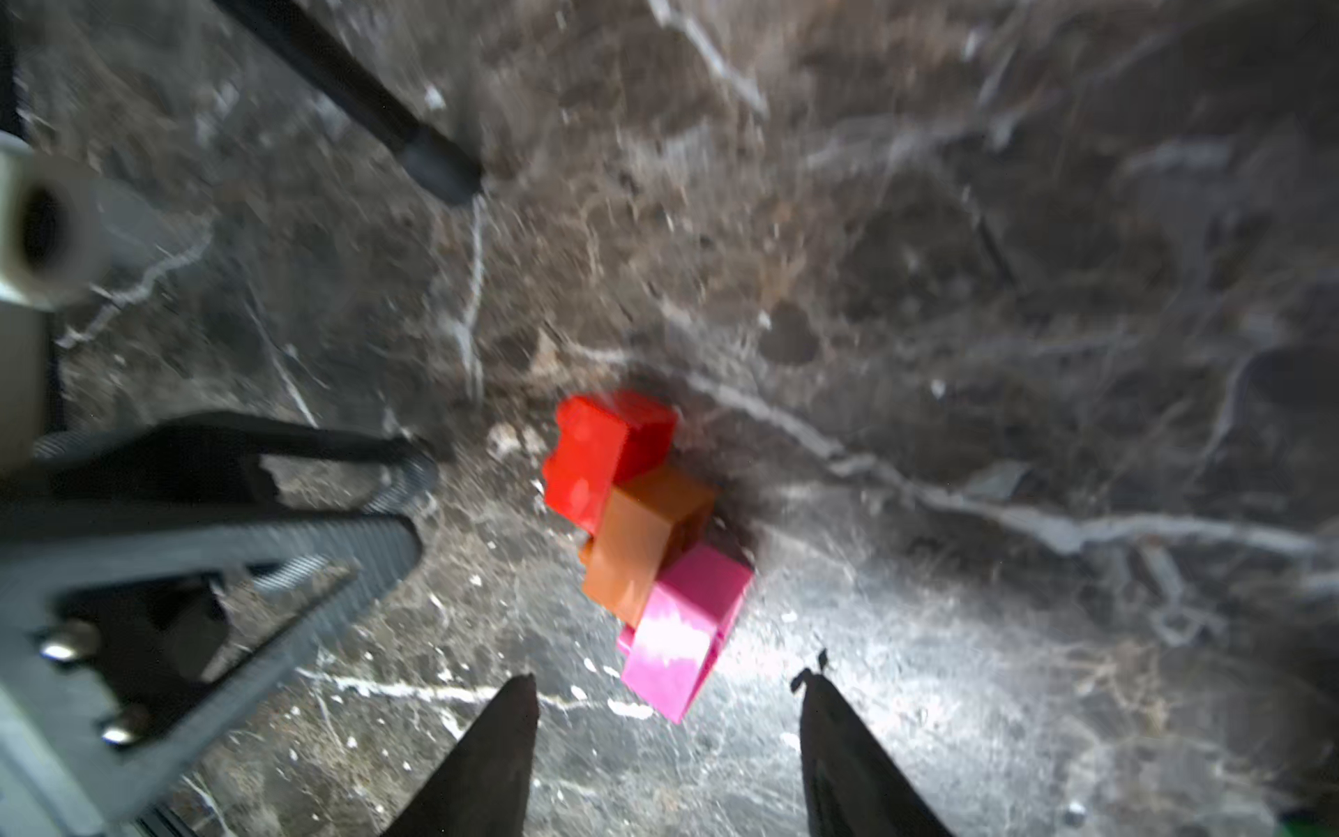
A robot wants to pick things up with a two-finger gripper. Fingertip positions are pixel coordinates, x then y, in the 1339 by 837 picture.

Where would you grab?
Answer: [[595, 381], [780, 623]]

